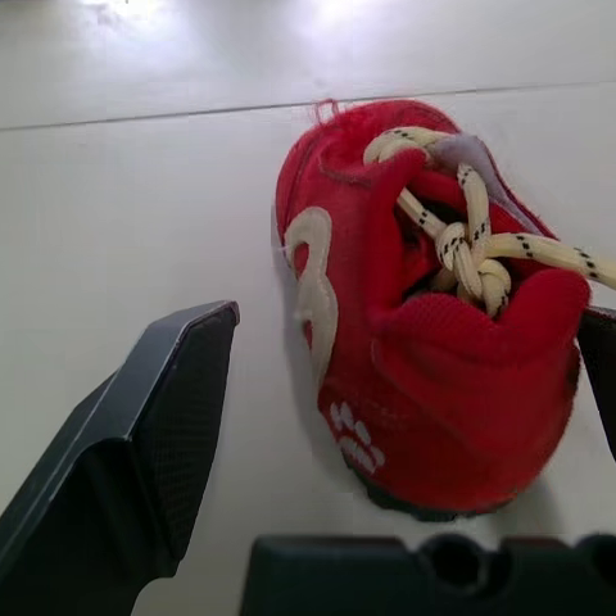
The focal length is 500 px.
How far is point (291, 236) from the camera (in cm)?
12.9
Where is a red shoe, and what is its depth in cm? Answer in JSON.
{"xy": [445, 398], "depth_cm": 7.9}
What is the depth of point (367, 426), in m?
0.09
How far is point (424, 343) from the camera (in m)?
0.08
